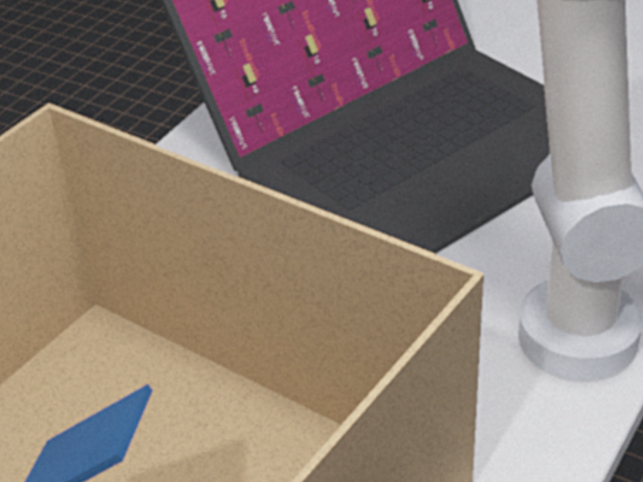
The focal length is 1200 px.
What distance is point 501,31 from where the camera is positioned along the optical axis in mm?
1449

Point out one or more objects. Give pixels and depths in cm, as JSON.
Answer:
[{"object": "tile", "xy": [81, 452], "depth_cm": 73.8}, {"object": "laptop", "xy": [356, 78], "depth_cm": 131.7}]

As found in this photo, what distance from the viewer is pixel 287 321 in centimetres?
93.9

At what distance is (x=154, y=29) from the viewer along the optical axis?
9.518 ft

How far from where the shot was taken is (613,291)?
3.196ft

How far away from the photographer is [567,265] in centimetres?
92.6

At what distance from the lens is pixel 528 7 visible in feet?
4.887

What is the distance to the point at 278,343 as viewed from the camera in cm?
96.4

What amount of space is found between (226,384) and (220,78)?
36.2 centimetres

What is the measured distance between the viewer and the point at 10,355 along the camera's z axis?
1029mm

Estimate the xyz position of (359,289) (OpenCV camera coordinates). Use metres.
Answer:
(0.028, 0.035, 0.864)

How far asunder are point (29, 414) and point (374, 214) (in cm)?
38.4

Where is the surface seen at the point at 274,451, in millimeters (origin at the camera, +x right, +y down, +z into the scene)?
(-38, 170, 959)

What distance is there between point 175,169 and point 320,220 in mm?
135
